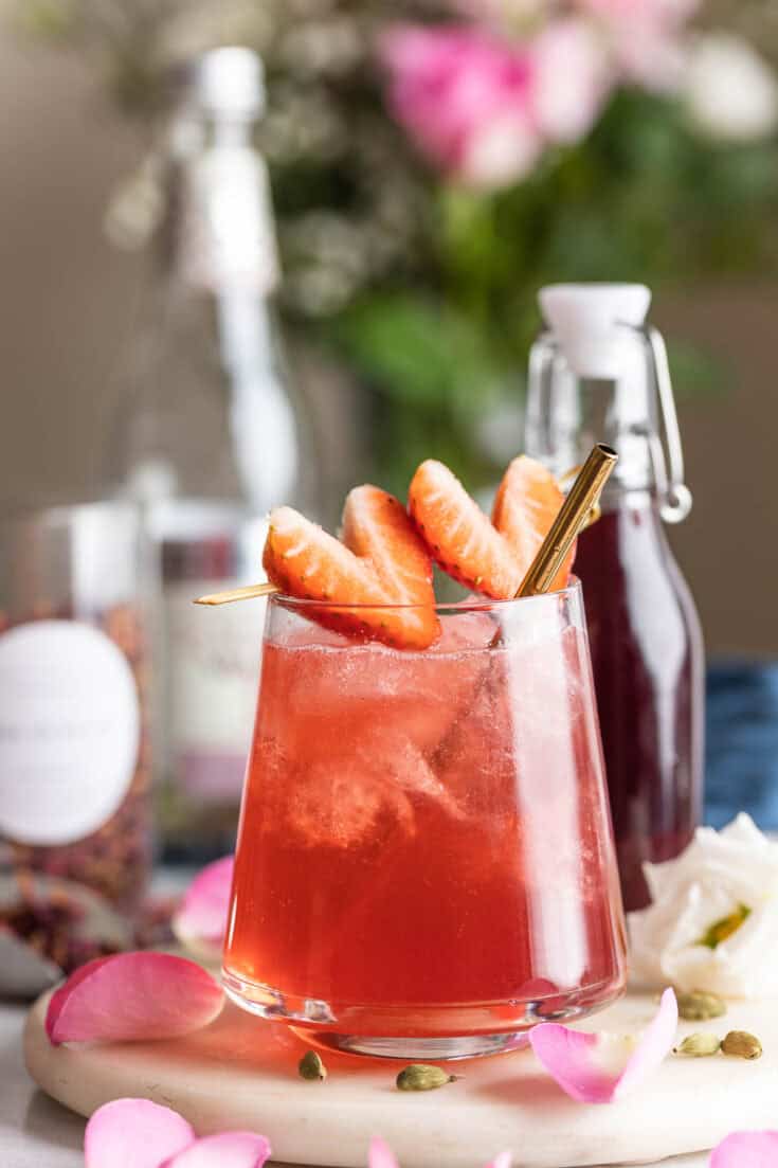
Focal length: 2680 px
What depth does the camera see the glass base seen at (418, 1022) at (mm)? 594 mm
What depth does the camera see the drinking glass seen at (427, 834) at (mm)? 590 mm
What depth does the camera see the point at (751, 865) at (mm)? 657 mm
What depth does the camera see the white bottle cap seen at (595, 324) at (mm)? 692 mm
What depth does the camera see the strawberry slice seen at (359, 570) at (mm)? 599 mm
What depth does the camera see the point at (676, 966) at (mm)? 661 mm
